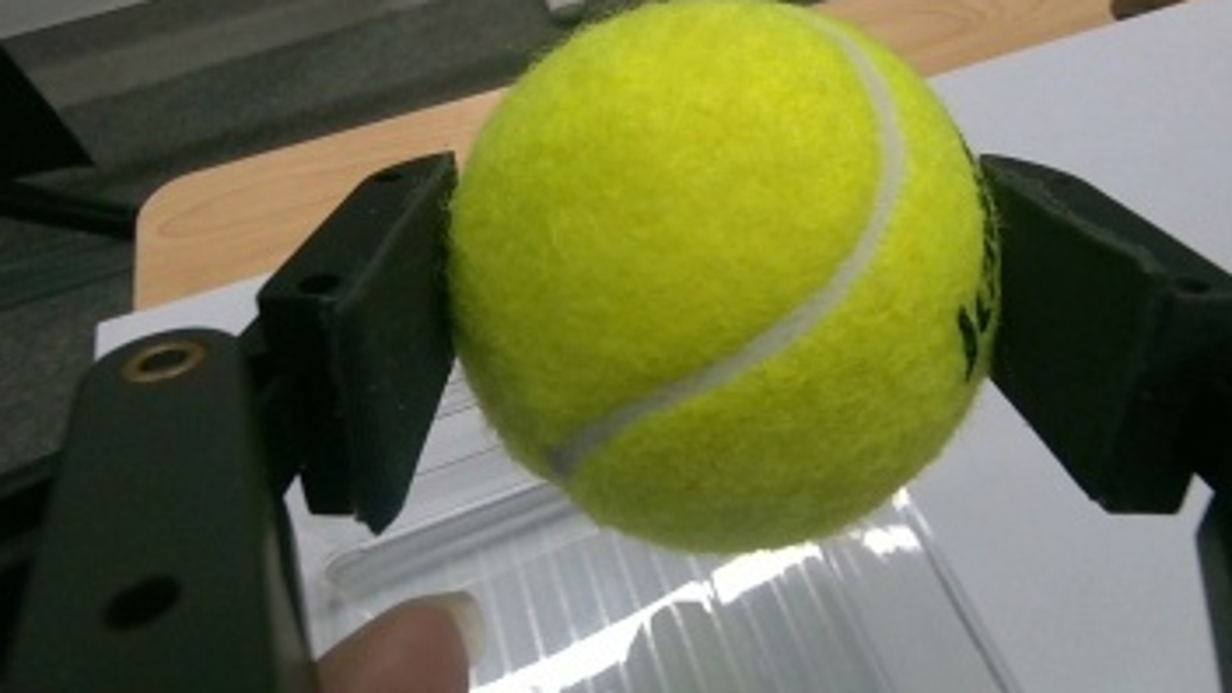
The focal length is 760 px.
To fit around the yellow-green tennis ball, the fingers should spread 6.7 cm.
The camera sees the yellow-green tennis ball at a depth of 7.8 cm.
